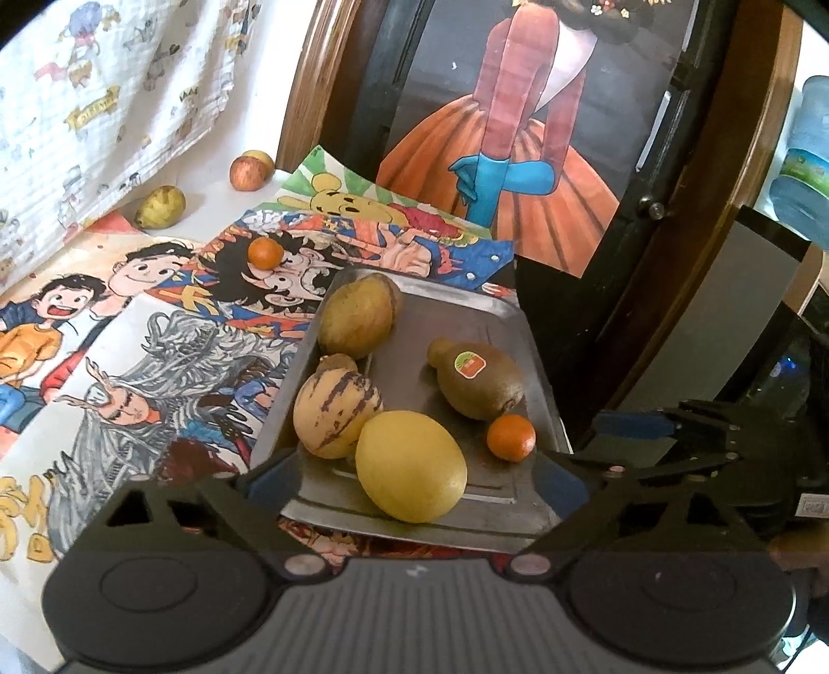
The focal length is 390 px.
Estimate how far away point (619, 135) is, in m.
0.727
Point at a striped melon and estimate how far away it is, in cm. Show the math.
Location: (335, 403)
Endpoints: (307, 448), (360, 373)
Apparent size = √((360 − 307)² + (448 − 373)²) = 92 px
Actual size ≈ 5.1 cm
Distance from the camera = focal length × actual size / apparent size = 390 × 5.1 / 92 = 21.6 cm
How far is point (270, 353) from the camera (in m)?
0.272
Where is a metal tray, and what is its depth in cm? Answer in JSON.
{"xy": [499, 513], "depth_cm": 22.1}
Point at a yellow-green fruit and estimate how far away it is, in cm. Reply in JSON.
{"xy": [410, 462], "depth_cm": 17.9}
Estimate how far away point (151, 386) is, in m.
0.210
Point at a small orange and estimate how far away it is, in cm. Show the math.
Location: (511, 436)
Endpoints: (504, 459), (519, 415)
Apparent size = √((519 − 504)² + (459 − 415)²) = 46 px
Actual size ≈ 3.2 cm
Distance from the camera = focal length × actual size / apparent size = 390 × 3.2 / 46 = 27.1 cm
